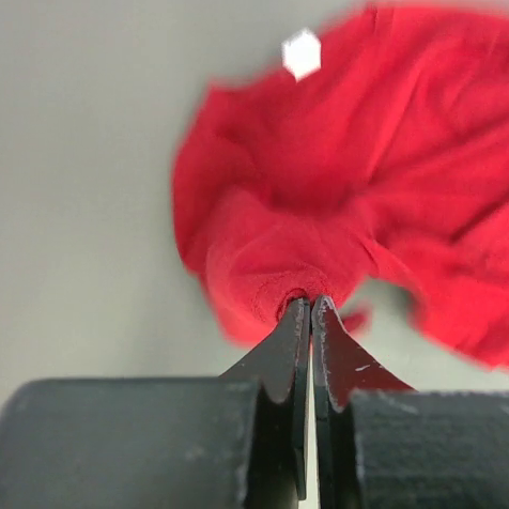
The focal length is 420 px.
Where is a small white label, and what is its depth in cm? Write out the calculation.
Position in the image: (302, 46)
Edges: (284, 66), (320, 43)
Apparent size = sqrt((320 - 284)**2 + (66 - 43)**2) = 43 px
Physical size ~ 3.8 cm
Distance = focal length * physical size / apparent size = 420 * 3.8 / 43 = 37.1 cm
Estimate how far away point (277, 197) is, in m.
0.363
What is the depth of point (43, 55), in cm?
34.4
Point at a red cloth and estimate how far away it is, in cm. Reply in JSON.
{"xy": [451, 162], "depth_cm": 38.0}
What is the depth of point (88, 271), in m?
0.350
